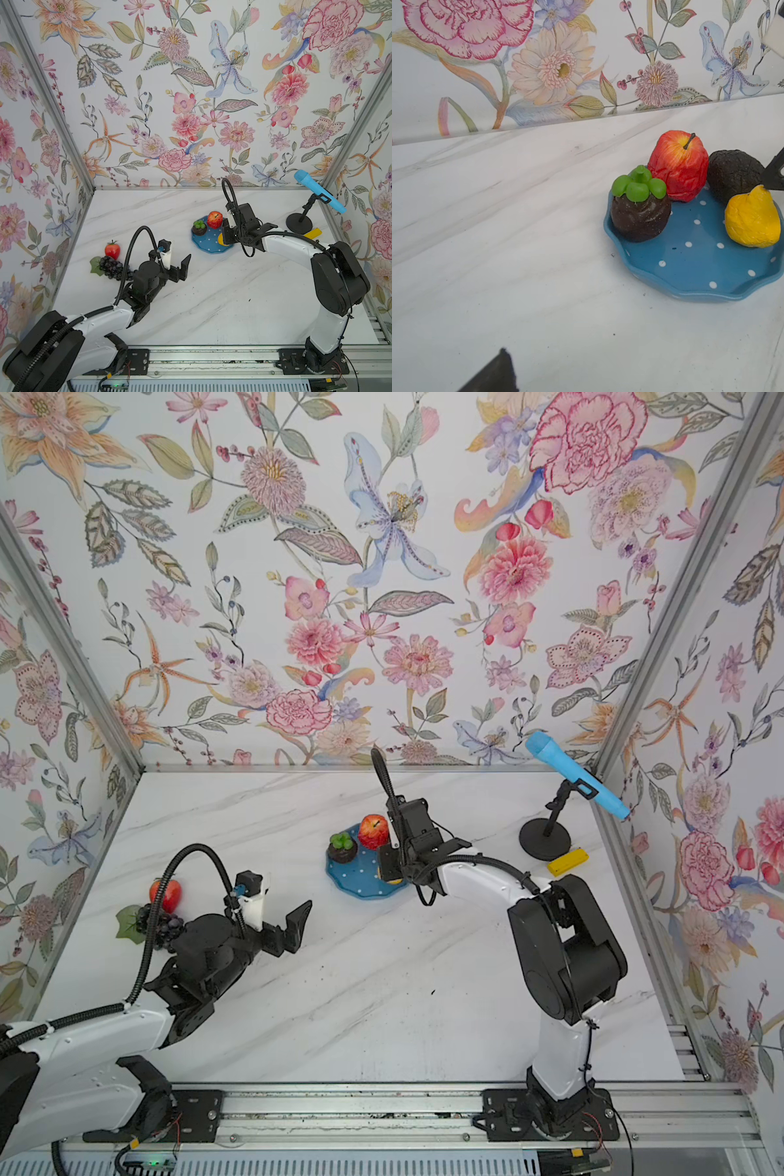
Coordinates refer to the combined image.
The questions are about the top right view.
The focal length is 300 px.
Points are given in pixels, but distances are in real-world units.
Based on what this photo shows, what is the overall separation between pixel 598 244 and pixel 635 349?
0.107 metres

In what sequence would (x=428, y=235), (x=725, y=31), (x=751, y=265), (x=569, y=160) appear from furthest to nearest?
(x=725, y=31)
(x=569, y=160)
(x=428, y=235)
(x=751, y=265)

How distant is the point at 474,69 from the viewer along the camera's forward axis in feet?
1.575

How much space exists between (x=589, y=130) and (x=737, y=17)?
35.6cm

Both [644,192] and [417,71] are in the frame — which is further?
[417,71]

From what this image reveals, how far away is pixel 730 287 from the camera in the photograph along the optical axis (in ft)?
0.811

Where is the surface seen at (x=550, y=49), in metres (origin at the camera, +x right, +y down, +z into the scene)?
(-0.052, -0.210, 0.486)

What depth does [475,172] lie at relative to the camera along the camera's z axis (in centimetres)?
41.5

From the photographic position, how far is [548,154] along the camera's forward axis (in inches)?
17.41

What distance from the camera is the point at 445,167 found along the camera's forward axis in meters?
0.427

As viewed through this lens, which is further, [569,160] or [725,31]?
[725,31]

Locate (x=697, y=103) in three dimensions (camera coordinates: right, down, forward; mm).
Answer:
(233, -184, 604)

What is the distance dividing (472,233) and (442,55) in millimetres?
260

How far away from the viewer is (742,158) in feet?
0.972

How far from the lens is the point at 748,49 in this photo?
56.5 cm

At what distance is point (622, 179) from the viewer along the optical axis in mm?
276

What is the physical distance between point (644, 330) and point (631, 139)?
0.293 m
